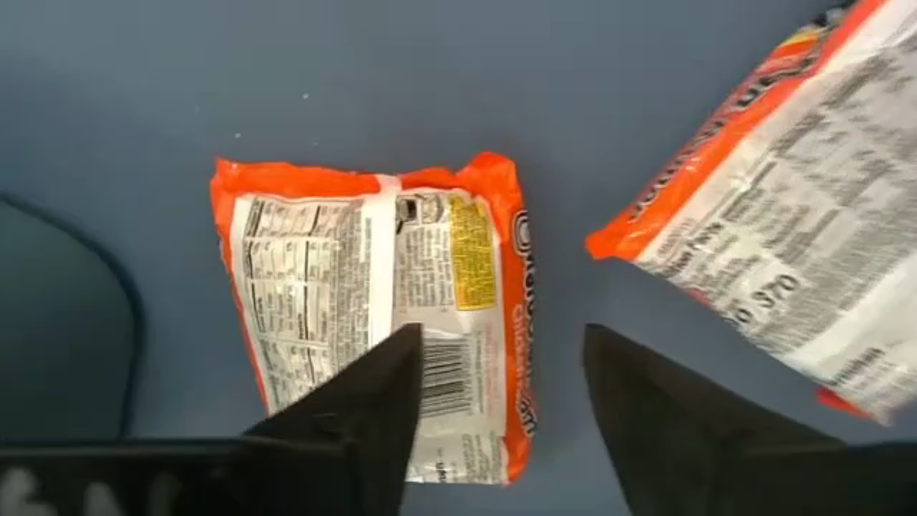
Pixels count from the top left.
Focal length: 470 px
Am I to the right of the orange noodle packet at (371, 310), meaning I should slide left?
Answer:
yes
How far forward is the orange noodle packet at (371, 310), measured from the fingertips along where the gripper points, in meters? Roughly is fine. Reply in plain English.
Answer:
In the pointing direction, the distance still to close between the jaws and the orange noodle packet at (371, 310) is 0.04 meters.
